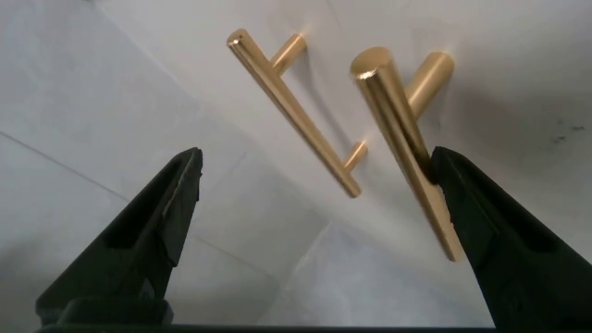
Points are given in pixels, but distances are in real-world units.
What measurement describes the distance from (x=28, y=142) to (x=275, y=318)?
677 millimetres

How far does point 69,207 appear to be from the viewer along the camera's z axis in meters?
0.443

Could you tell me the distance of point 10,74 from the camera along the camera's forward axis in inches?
14.02

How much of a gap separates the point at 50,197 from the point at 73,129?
0.345 ft

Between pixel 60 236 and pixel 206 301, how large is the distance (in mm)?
332

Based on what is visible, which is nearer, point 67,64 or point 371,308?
point 67,64

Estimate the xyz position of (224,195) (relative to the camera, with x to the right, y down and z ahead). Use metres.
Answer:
(-0.141, 0.056, 0.587)

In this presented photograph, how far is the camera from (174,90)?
46.3cm

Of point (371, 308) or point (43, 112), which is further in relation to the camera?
point (371, 308)

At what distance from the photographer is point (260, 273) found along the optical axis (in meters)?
0.724

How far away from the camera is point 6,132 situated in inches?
14.71

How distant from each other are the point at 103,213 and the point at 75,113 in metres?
0.160

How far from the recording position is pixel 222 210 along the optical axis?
0.595 meters

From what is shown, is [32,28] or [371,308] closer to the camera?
[32,28]

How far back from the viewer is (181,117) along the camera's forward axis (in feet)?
1.596

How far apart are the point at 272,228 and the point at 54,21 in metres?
0.511

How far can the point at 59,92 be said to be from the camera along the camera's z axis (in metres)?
0.387

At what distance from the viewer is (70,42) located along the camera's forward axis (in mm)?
374

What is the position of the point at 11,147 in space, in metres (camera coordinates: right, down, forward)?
(-0.365, -0.025, 0.382)

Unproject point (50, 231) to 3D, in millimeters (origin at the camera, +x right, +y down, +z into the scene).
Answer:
(-365, 96, 443)

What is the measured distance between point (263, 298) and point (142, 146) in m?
0.499
